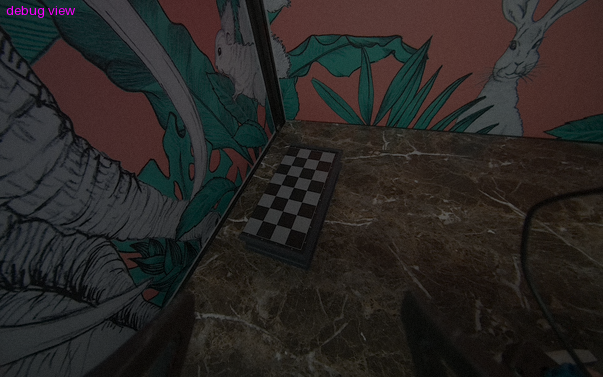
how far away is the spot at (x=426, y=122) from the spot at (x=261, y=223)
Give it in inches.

~19.3 inches

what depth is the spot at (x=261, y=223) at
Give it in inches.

~14.8 inches

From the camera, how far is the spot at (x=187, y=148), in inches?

~14.9 inches

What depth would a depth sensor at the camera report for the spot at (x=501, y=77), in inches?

~17.4 inches

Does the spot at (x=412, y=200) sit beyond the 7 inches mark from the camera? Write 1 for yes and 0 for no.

1

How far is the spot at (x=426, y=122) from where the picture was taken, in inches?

~21.7 inches

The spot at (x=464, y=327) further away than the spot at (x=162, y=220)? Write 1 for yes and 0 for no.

0

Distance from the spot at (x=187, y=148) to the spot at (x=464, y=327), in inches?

~19.1 inches

